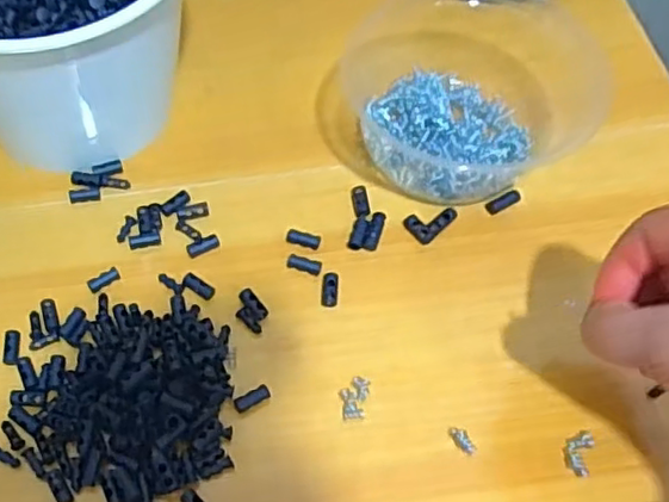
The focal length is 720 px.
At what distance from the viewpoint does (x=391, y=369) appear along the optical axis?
0.38 metres

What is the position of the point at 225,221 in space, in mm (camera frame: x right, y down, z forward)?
(-64, -16, 413)

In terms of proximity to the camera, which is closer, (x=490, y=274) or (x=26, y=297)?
(x=26, y=297)

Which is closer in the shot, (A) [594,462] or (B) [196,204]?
(A) [594,462]

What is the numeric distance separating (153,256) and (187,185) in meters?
0.05

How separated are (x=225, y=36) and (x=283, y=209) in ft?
0.48

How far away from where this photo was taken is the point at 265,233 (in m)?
0.41

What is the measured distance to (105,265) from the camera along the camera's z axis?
389mm

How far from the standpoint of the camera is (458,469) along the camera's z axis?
1.151ft

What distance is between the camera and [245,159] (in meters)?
0.45

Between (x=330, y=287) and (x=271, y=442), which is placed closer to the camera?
(x=271, y=442)

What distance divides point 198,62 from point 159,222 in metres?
0.13

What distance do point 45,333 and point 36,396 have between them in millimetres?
38

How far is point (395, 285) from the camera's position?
0.40 m

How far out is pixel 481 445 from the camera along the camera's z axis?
358 mm

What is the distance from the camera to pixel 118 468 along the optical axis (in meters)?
0.32

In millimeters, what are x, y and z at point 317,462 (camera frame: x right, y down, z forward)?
(-9, 103, 345)

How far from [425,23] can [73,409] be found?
1.130 feet

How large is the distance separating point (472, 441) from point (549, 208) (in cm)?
15.3

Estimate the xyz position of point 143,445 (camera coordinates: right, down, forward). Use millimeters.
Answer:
(-91, 93, 326)

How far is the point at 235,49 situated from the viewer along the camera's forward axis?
19.32 inches
